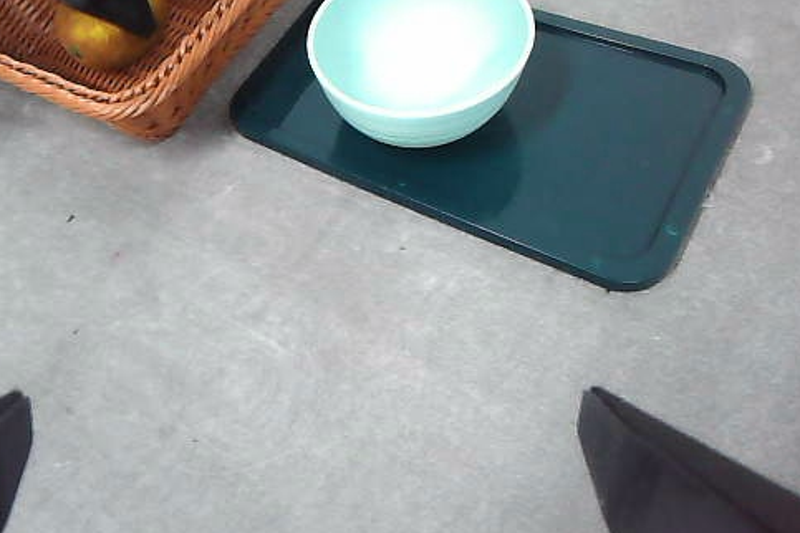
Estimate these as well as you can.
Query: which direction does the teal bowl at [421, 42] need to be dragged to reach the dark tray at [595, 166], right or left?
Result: Right
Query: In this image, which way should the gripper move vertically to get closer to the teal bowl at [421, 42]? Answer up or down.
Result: Up
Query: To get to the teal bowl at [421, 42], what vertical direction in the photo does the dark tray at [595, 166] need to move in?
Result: Up
